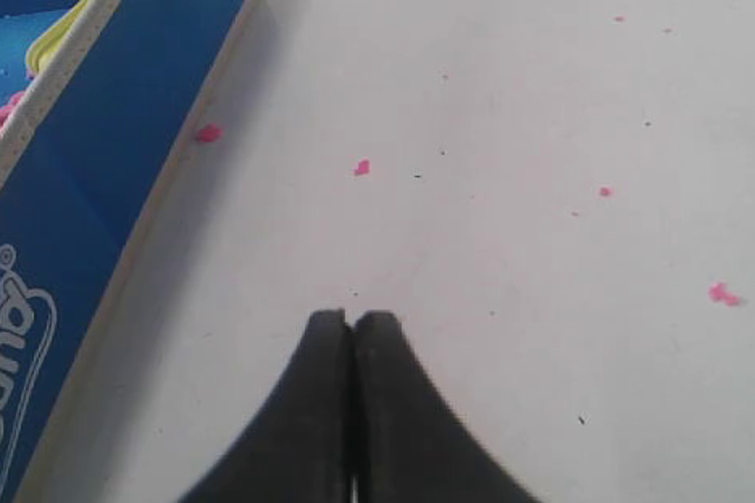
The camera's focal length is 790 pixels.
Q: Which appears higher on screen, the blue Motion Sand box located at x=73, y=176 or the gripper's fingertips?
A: the blue Motion Sand box located at x=73, y=176
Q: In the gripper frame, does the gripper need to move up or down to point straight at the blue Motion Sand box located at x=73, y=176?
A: down
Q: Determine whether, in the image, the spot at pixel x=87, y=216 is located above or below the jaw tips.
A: above
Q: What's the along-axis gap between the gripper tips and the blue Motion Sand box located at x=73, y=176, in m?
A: 0.174 meters
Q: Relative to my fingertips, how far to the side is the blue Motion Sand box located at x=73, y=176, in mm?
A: 102 millimeters to the left
